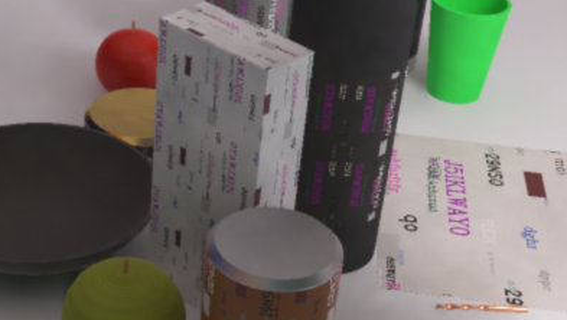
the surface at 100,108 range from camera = 0.867 m
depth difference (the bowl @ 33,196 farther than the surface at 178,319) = 0.162 m
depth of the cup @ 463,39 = 0.961 m
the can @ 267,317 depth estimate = 0.595 m
